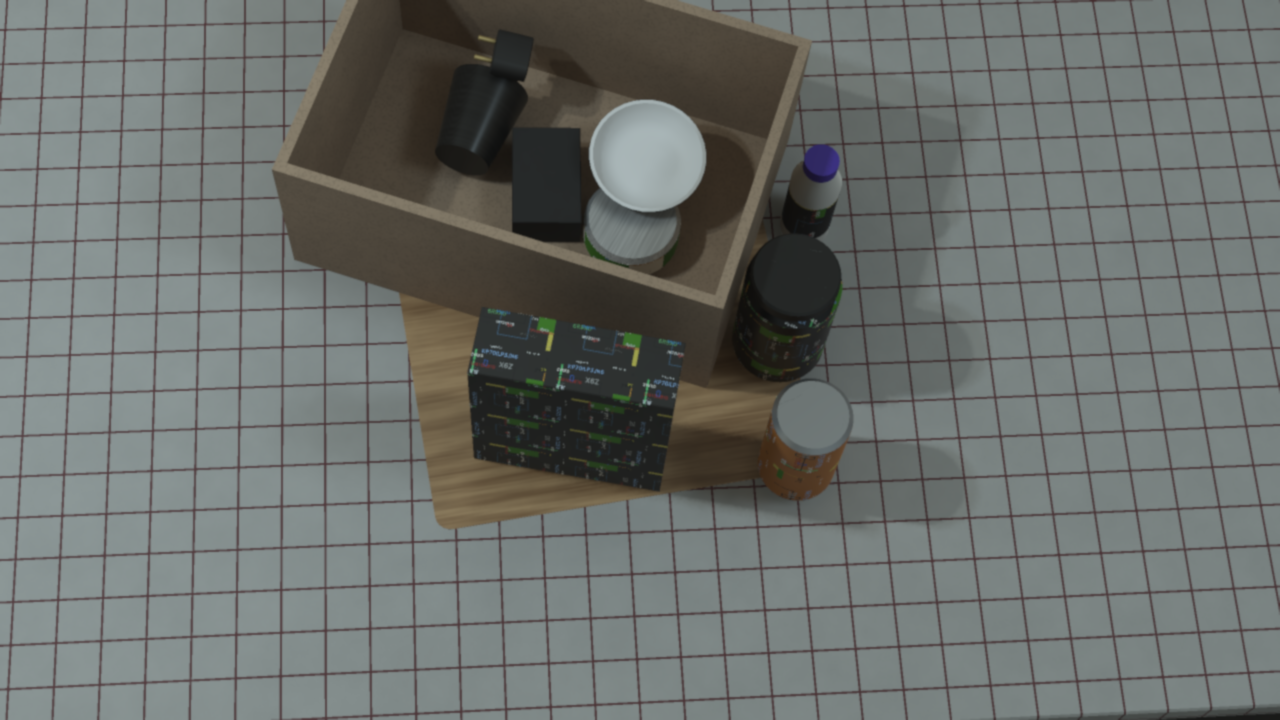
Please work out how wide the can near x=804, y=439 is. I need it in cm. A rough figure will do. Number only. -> 6
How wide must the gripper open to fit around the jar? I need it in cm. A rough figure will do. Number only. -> 8
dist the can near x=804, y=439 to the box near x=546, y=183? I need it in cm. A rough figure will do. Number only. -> 35
